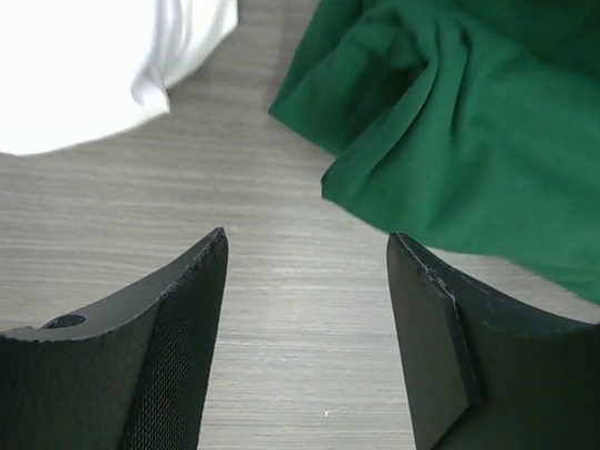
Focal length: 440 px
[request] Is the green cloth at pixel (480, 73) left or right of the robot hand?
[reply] right
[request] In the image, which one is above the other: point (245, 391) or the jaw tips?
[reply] the jaw tips
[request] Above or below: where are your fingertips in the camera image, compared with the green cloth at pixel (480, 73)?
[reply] below
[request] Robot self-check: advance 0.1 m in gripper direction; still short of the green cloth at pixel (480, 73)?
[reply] no
